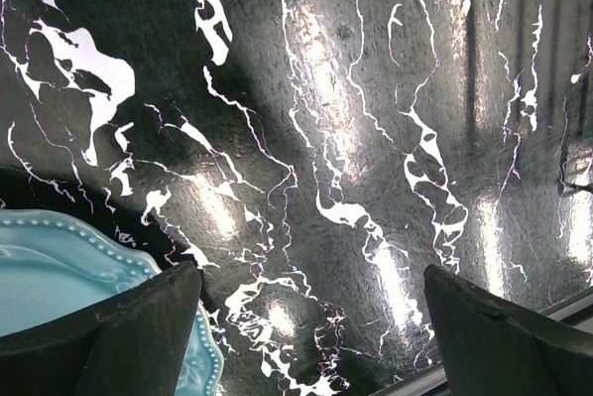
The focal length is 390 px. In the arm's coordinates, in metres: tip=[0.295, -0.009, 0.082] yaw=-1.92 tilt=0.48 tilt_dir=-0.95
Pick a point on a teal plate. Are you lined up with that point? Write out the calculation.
Teal plate: at (60, 267)
Spot straight below the gripper: (278, 199)
Error right in the image ≈ -0.108 m
Error up in the image ≈ -0.018 m
Image right, in the arm's axes = (cos(yaw), sin(yaw)) = (cos(-1.92), sin(-1.92)) = (-0.342, -0.940)
Image up, in the arm's axes = (-sin(yaw), cos(yaw)) = (0.940, -0.342)
Move = error right * image right + error up * image up = -0.108 * (-0.342, -0.940) + (-0.018) * (0.940, -0.342) = (0.020, 0.108) m
Goal = tip + move = (0.295, -0.009) + (0.020, 0.108) = (0.315, 0.099) m
Length of the move = sqrt(0.020^2 + 0.108^2) = 0.110 m
Lined up (within 0.02 m)? 0.110 >= 0.02, so no
